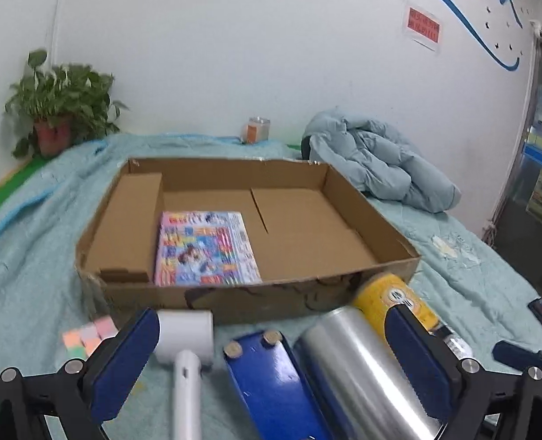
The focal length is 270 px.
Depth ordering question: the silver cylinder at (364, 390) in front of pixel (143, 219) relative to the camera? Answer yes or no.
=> Yes.
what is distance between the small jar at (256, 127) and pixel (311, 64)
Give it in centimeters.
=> 37.5
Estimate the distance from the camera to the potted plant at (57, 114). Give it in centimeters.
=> 62.5
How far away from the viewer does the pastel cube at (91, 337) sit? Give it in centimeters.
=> 19.7
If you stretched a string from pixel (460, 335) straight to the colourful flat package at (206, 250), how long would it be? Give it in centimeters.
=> 39.4
